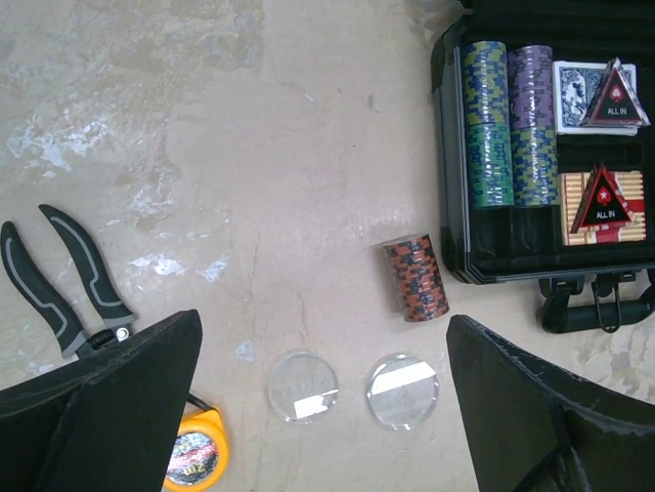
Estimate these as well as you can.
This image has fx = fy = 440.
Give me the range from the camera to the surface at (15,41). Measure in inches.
12.9 in

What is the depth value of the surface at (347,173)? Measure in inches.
14.9 in

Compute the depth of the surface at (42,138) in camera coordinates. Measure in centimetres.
33.1 cm

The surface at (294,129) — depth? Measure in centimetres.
36.8 cm

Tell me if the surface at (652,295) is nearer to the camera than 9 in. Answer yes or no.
no

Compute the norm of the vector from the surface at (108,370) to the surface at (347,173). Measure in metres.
0.304 m

